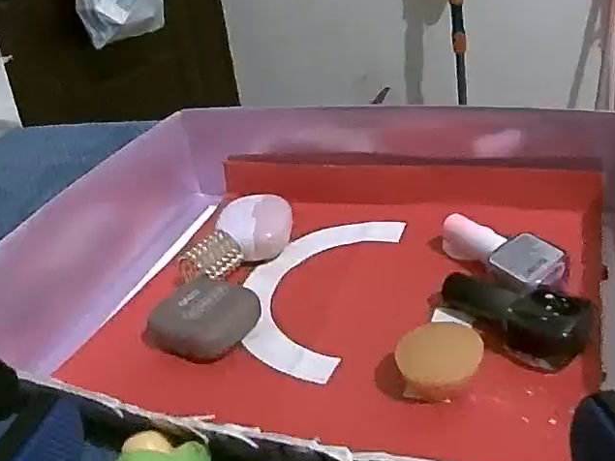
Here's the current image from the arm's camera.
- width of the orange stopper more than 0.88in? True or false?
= true
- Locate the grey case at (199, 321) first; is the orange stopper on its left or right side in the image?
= right
